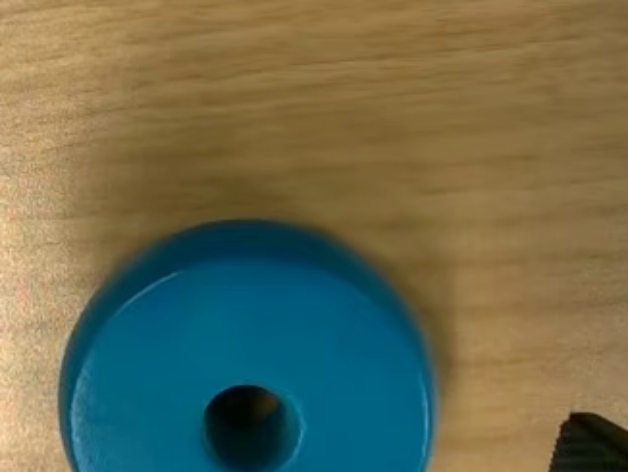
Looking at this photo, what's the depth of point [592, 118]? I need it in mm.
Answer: Depth: 145 mm.
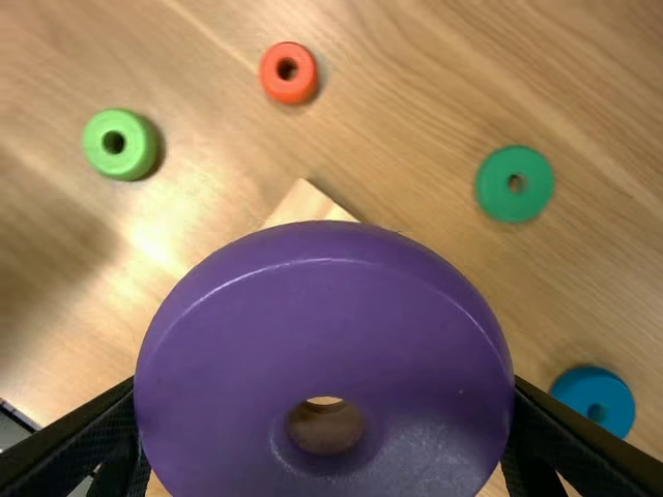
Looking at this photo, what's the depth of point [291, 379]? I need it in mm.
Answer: Depth: 72 mm.
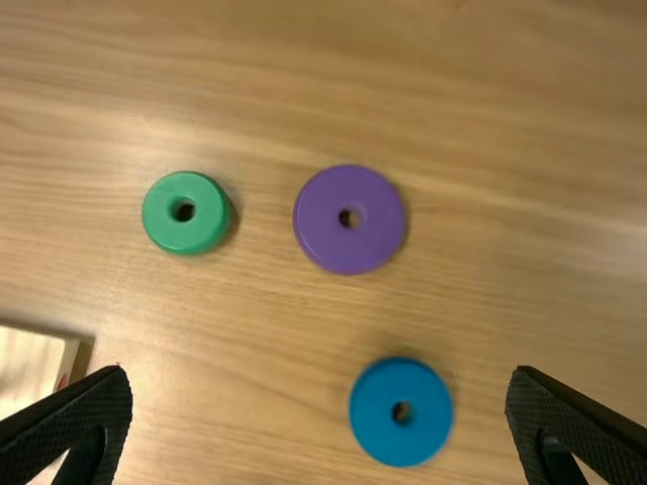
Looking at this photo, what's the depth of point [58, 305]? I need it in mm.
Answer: Depth: 264 mm.
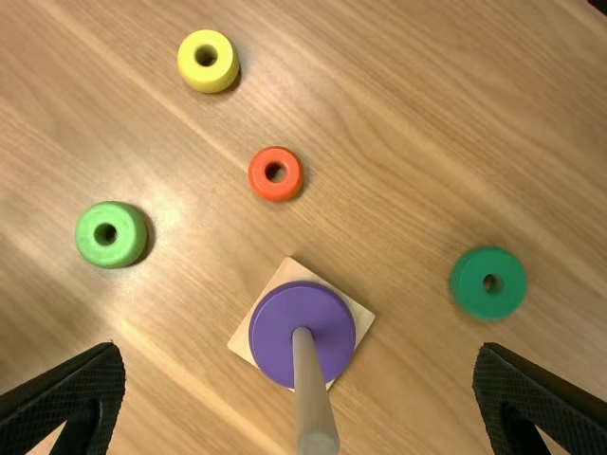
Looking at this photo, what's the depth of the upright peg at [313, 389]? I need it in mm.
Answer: Depth: 152 mm.
